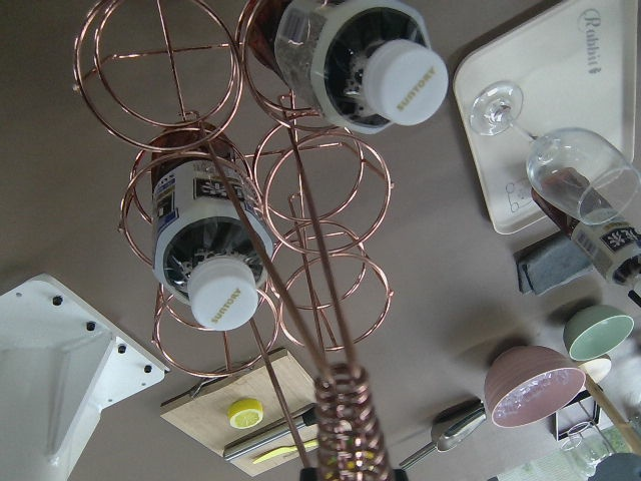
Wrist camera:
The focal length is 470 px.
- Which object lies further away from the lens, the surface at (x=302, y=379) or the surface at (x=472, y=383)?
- The surface at (x=472, y=383).
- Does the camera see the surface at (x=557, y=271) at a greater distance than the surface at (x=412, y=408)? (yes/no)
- No.
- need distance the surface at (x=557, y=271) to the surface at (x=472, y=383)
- Roughly 13.0in.
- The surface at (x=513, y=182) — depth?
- Roughly 24.9in.
